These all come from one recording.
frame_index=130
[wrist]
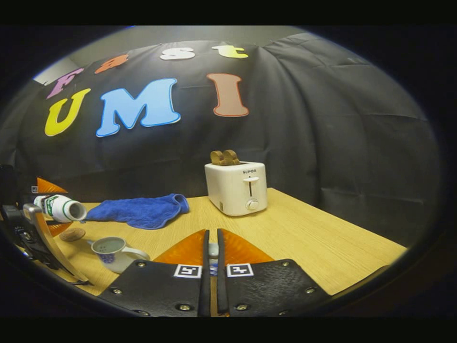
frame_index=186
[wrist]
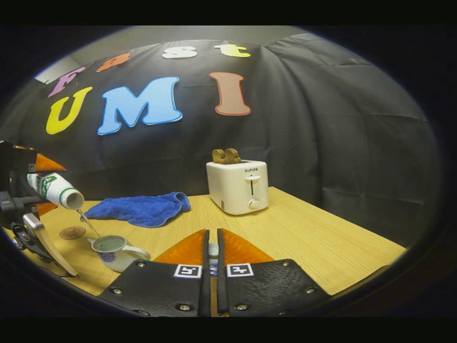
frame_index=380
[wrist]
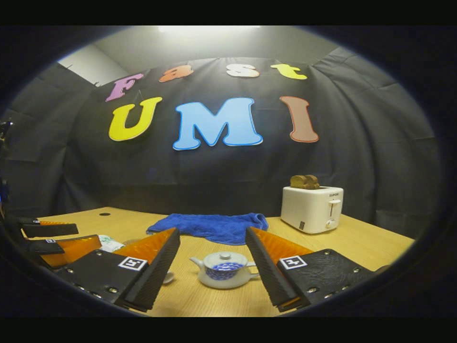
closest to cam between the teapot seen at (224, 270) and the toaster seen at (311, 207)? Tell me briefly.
That's the teapot.
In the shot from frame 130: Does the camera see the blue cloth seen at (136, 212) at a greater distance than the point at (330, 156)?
nope
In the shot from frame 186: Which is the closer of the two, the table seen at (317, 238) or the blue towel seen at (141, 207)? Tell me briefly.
The closer one is the table.
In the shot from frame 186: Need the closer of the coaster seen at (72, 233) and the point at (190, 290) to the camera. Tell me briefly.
The point at (190, 290) is closer.
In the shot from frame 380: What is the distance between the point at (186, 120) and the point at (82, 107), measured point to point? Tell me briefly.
About 781 mm.
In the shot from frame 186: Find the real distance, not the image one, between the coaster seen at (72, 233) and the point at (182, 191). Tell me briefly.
Estimated: 444 mm.
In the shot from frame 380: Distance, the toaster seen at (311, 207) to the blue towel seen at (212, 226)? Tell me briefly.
Best guess: 318 mm.
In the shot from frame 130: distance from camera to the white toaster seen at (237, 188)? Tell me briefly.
The white toaster seen at (237, 188) sits about 364 mm away.
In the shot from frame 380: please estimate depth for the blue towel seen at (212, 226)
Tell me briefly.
Looks like 490 mm.
